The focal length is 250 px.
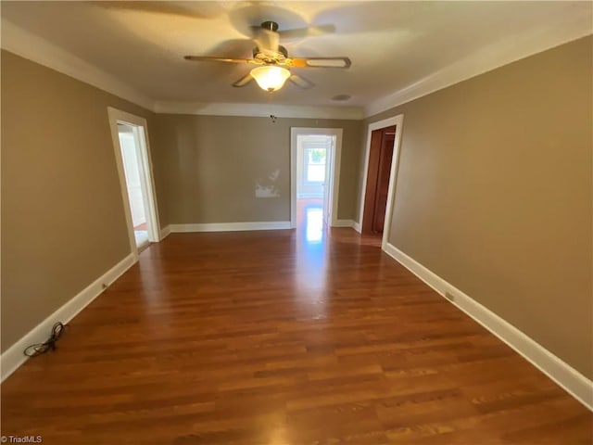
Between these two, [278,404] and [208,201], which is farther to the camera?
[208,201]

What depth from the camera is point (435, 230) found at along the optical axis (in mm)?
2852

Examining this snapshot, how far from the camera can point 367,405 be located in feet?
4.97

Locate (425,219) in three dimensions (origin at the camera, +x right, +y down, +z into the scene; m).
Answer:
(1.54, -0.04, 3.00)

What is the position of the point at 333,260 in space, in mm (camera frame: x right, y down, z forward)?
(523, 550, 3605)

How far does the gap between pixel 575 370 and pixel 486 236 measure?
3.32ft

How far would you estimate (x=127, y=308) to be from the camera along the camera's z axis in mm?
2451

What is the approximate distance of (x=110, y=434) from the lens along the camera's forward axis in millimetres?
1339

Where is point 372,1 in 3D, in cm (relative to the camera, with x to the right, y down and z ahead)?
(43, -127, 144)

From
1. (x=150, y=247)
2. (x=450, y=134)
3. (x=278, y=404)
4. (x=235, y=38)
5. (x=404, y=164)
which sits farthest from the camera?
(x=150, y=247)

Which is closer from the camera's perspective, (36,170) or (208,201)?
(36,170)

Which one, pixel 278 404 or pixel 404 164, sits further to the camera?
pixel 404 164

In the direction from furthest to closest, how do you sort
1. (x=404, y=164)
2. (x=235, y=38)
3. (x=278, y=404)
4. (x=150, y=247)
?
(x=150, y=247), (x=404, y=164), (x=235, y=38), (x=278, y=404)

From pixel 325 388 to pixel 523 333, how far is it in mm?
1582

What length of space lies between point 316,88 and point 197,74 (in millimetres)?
1444

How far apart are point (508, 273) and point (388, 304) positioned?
1.03 m

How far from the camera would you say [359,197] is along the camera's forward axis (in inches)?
196

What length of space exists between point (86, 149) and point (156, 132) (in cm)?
197

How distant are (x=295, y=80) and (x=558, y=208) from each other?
2.47 meters

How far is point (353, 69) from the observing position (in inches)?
102

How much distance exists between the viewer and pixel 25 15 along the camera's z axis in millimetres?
1608

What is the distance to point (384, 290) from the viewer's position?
111 inches

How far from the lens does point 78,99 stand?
7.91 ft
